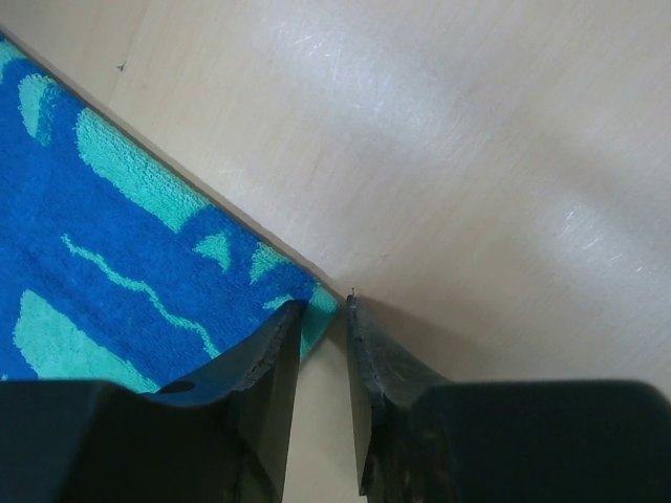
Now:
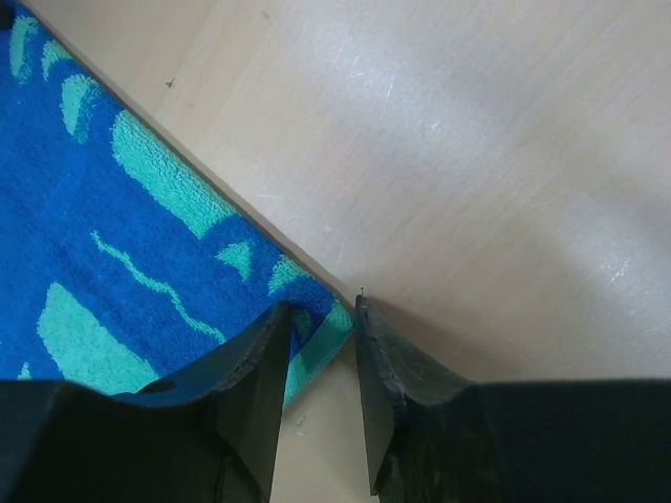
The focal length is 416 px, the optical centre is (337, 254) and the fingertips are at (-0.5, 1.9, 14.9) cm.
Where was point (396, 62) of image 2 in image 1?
[344, 21]
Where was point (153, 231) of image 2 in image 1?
[126, 229]
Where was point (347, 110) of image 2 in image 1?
[300, 75]
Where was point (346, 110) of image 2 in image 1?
[299, 75]
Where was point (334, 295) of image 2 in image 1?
[315, 279]
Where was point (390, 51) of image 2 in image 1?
[337, 11]
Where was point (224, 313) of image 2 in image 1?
[205, 307]
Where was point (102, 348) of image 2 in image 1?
[82, 353]
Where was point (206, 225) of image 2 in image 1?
[180, 219]
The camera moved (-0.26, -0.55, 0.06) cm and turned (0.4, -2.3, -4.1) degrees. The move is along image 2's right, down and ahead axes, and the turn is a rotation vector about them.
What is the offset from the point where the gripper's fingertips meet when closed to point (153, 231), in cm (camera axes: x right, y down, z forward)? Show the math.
Match in image 1: (126, 229)
Lens distortion: small
Corrected for the turn = (126, 229) rotated by (-0.4, 2.3, 4.1) degrees = (149, 218)
Parallax in y = 218 − 231 = -13 px
Pixels from centre = 218 − 254 = -36 px
Depth = (focal length × move down − pixels from centre × move ahead) ÷ parallax = (416 × (-0.55) − (-36) × 0.06) ÷ (-13) = (-228.8 − (-2.16)) ÷ (-13) = -226.64 ÷ (-13) = 17.4 cm
Right of the camera = (x − centre x) × depth ÷ focal length = (153 − 337) × 17.4 ÷ 416 = -7.7 cm
Down from the camera = (y − centre y) × depth ÷ focal length = (231 − 254) × 17.4 ÷ 416 = -1.0 cm
Offset = (right, down, depth) − fingertips = (-7.7, -1.0, 17.4) − (-0.5, 1.9, 14.9) = (-7.2, -2.9, 2.5) cm
Is that point where the fingertips would close? no
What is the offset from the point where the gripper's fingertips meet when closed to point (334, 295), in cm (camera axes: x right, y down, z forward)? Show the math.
Match in image 1: (315, 279)
Lens distortion: small
Corrected for the turn = (315, 279) rotated by (-0.4, 2.3, 4.1) degrees = (330, 281)
Parallax in y = 281 − 295 = -14 px
Pixels from centre = 281 − 254 = 27 px
Depth = (focal length × move down − pixels from centre × move ahead) ÷ parallax = (416 × (-0.55) − 27 × 0.06) ÷ (-14) = (-228.8 − 1.62) ÷ (-14) = -230.42 ÷ (-14) = 16.5 cm
Right of the camera = (x − centre x) × depth ÷ focal length = (334 − 337) × 16.5 ÷ 416 = -0.1 cm
Down from the camera = (y − centre y) × depth ÷ focal length = (295 − 254) × 16.5 ÷ 416 = 1.6 cm
Offset = (right, down, depth) − fingertips = (-0.1, 1.6, 16.5) − (-0.5, 1.9, 14.9) = (0.4, -0.3, 1.6) cm
Is that point where the fingertips would close? maybe
